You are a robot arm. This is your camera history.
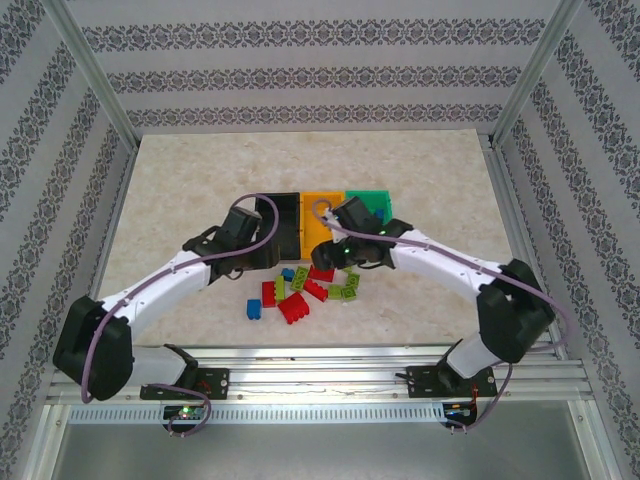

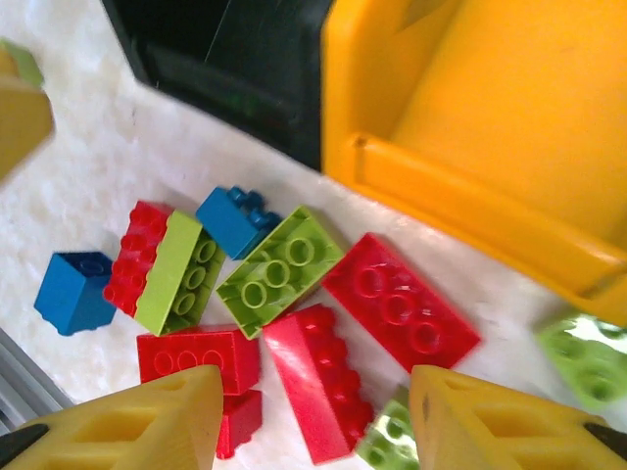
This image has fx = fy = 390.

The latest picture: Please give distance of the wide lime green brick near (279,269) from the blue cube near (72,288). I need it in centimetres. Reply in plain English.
The 3D distance between the wide lime green brick near (279,269) and the blue cube near (72,288) comes to 12.8 cm.
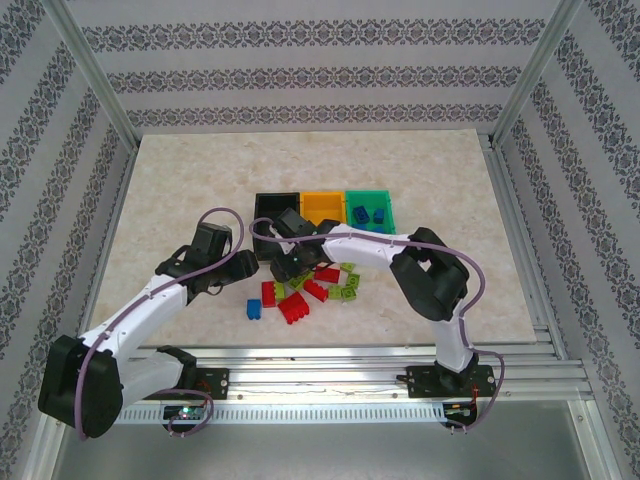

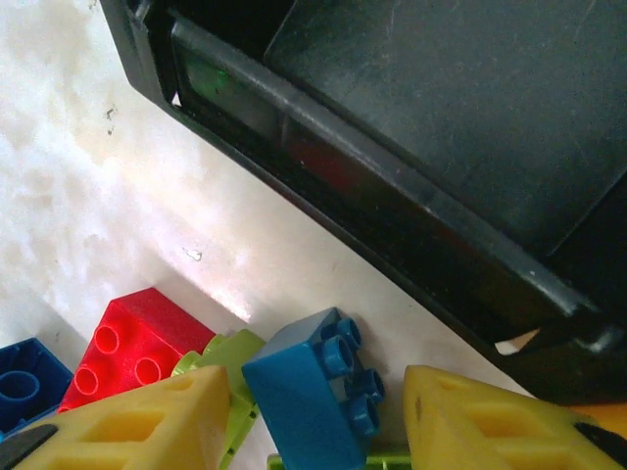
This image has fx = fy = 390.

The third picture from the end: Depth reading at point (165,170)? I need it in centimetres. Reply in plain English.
The depth of point (165,170) is 23.4 cm.
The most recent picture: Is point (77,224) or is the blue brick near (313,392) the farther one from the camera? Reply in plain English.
Comparing point (77,224) with the blue brick near (313,392), the object at greater depth is point (77,224).
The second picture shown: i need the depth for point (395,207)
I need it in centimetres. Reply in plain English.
Point (395,207) is at a depth of 15.0 cm.
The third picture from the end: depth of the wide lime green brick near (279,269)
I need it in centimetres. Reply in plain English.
The distance between the lens and the wide lime green brick near (279,269) is 18.6 cm.
